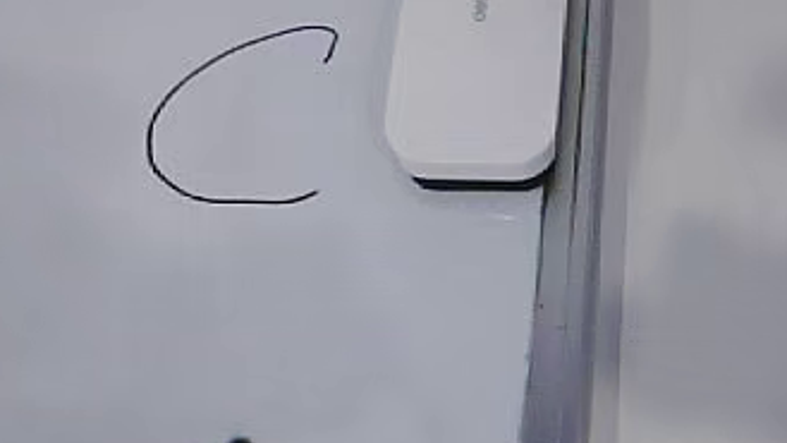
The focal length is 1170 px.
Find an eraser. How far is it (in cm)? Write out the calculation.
Location: (484, 41)
Edges: (399, 33), (563, 47)
Span in pixels = sqrt((563 - 399)**2 + (47 - 33)**2) = 165 px
Physical span ~ 6.0 cm
Distance = focal length * physical span / span in pixels = 1170 * 6.0 / 165 = 42.5 cm
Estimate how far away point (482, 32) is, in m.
0.42
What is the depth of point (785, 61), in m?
0.46
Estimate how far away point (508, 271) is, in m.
0.41
